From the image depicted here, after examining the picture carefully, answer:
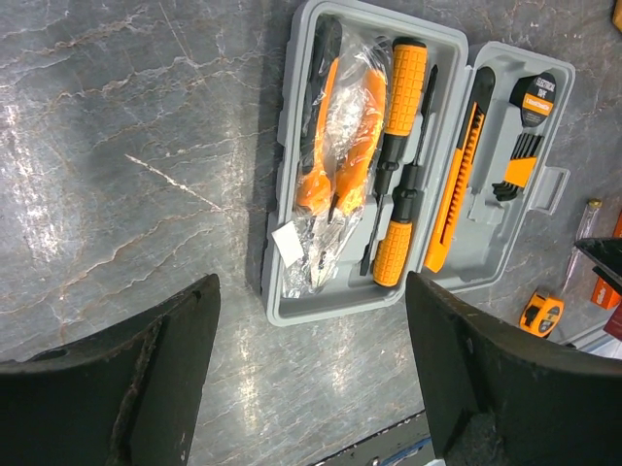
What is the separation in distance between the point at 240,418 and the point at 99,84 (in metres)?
0.264

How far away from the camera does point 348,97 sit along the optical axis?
0.216 meters

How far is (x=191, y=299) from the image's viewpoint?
11.6cm

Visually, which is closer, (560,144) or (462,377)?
(462,377)

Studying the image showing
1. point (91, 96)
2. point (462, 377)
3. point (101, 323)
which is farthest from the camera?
point (101, 323)

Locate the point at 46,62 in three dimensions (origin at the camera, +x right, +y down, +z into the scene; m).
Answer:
(-0.118, -0.075, 0.165)

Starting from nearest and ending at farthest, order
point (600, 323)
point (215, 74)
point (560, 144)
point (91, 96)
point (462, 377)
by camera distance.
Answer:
1. point (462, 377)
2. point (91, 96)
3. point (215, 74)
4. point (560, 144)
5. point (600, 323)

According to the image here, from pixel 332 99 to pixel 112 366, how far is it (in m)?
0.179

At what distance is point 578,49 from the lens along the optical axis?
0.330 meters

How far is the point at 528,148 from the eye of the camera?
324 millimetres

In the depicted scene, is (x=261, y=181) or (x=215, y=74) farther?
(x=261, y=181)

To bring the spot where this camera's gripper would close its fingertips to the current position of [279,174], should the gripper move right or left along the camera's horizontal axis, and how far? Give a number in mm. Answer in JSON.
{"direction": "left", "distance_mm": 20}

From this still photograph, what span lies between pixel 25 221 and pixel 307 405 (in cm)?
26.7

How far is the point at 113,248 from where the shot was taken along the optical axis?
210 mm

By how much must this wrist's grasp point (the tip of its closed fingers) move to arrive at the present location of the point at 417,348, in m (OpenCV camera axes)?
(0.036, 0.019, -0.019)

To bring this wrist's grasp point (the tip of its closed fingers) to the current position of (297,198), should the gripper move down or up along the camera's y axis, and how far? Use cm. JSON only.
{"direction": "up", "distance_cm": 4.1}

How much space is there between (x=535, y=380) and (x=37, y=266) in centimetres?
22.5

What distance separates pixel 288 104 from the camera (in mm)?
202

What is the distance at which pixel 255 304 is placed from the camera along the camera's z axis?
0.273 m

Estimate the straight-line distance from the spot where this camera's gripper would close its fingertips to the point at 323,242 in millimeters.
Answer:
102

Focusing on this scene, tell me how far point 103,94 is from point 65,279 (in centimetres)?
10.0

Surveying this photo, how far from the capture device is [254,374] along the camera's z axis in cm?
30.0

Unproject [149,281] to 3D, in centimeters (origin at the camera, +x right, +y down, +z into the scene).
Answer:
(-10.1, 2.8, 22.8)

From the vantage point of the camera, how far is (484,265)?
0.376 meters

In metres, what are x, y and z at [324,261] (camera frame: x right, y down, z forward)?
(0.005, 0.019, 0.258)

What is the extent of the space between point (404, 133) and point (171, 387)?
0.203 m
